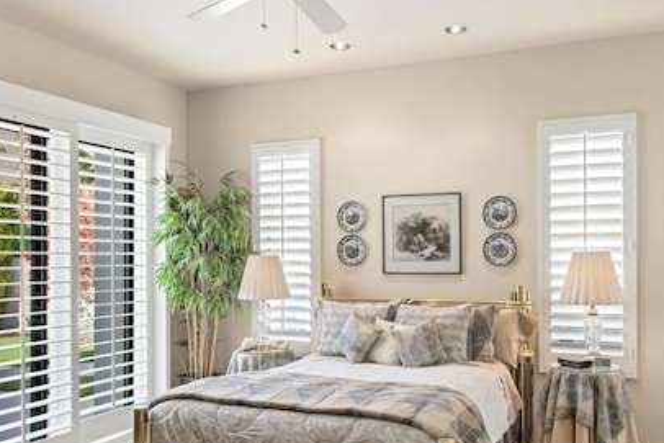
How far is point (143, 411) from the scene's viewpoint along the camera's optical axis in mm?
3279

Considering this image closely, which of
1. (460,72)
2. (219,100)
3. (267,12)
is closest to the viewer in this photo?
(267,12)

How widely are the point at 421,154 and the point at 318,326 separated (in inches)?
63.7

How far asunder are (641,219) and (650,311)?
644mm

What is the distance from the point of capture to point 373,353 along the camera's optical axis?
14.2 feet

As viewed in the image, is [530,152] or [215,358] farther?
[215,358]

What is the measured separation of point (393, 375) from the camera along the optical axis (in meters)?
3.83

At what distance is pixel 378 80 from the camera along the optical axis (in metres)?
5.31

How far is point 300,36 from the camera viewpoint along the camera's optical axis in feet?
15.1

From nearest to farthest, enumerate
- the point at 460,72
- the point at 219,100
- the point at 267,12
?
the point at 267,12 → the point at 460,72 → the point at 219,100

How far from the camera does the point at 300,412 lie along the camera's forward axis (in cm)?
297

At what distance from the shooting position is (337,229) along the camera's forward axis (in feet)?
17.8

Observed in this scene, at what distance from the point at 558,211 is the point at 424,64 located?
5.21 ft

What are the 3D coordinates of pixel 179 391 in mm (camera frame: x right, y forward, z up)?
(-802, 3404, -900)

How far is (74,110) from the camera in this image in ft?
15.6

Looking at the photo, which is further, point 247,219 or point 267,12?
point 247,219

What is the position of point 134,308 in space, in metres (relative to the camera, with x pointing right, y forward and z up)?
(-1.61, 5.41, -0.72)

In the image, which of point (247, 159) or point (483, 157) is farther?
point (247, 159)

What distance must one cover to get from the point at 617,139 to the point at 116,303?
13.0ft

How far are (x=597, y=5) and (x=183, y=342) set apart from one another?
13.9ft

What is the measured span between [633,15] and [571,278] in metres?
1.75

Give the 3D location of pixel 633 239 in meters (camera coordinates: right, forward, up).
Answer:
(2.12, 4.33, -0.12)

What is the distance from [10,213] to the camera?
13.9ft
